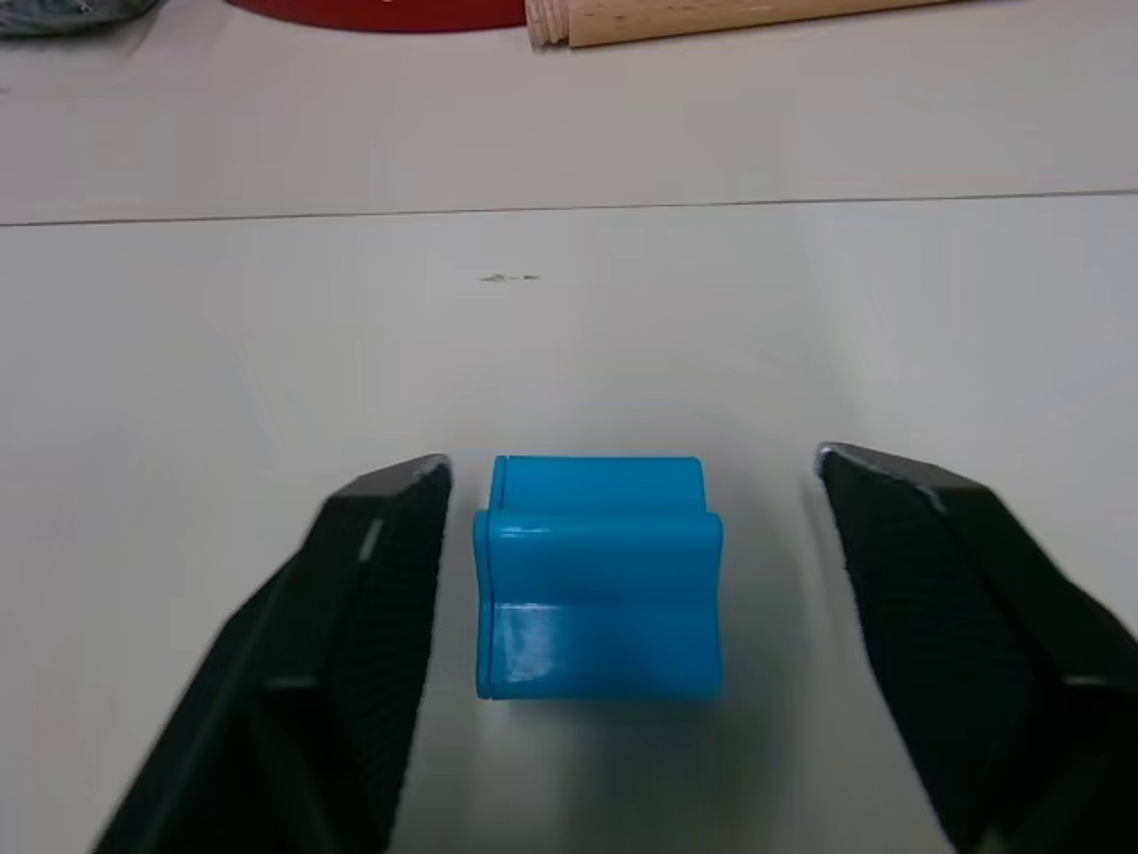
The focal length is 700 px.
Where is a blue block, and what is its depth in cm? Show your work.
Location: (598, 550)
Endpoints: (598, 458), (598, 698)
Apparent span = 698 − 458 = 240 px
Real span ≈ 3.1 cm
Depth = focal length × real span ÷ apparent span = 700 × 3.1 ÷ 240 = 9.0 cm
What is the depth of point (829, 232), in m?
0.148
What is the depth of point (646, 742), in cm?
9.5
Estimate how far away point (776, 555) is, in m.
0.107
